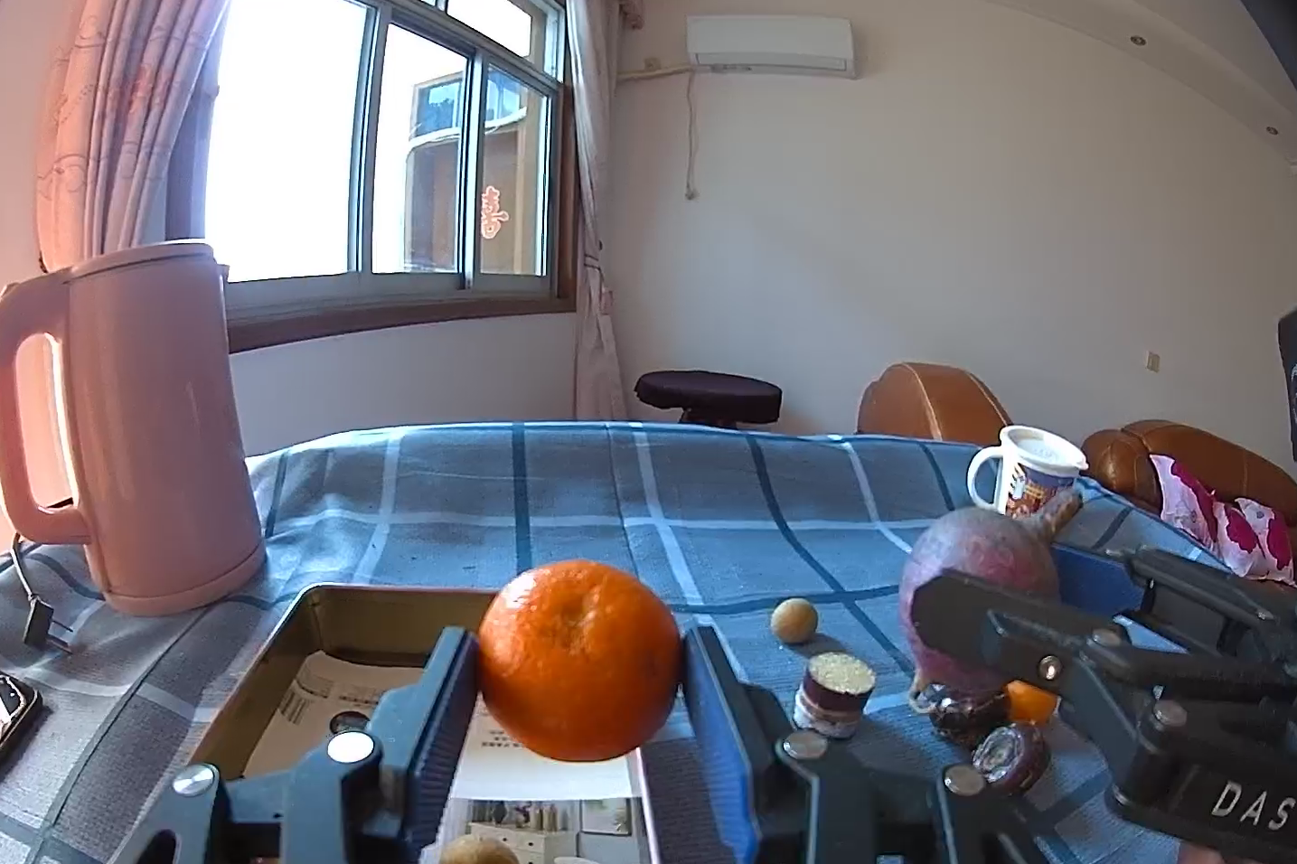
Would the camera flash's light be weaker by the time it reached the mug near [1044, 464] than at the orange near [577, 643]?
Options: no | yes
yes
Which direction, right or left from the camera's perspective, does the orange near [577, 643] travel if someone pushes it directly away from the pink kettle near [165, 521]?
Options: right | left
right
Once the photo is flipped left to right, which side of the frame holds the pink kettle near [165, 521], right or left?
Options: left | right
right
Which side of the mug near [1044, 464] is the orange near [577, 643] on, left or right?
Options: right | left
left
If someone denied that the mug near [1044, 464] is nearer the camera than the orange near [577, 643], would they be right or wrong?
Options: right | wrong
right
